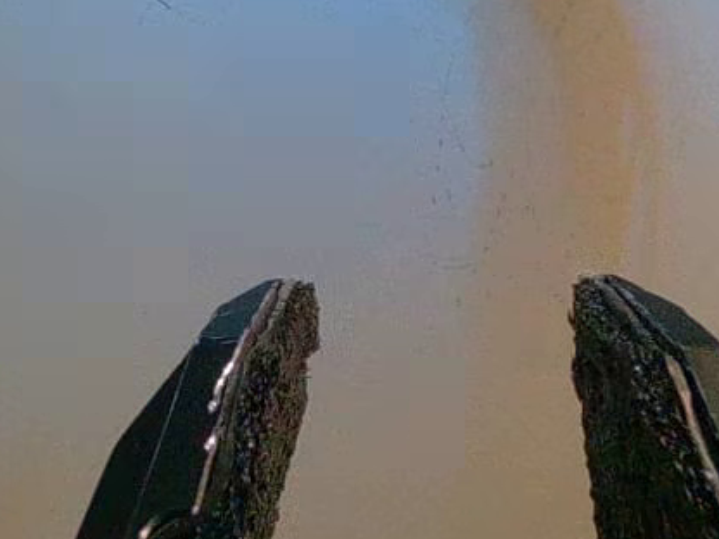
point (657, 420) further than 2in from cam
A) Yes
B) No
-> A) Yes
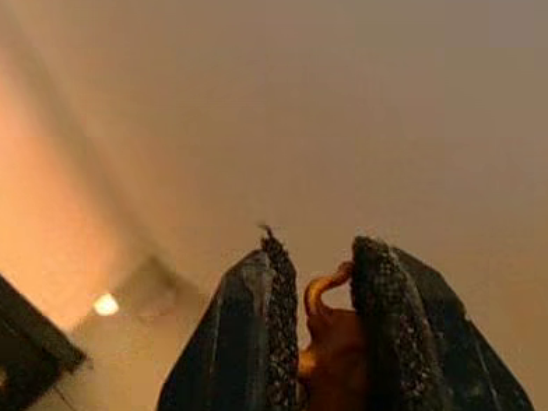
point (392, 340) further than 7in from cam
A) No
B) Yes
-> A) No
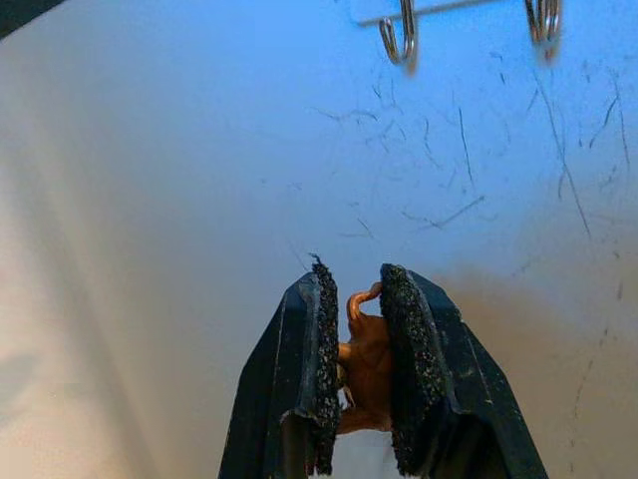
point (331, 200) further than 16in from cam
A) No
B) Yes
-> A) No
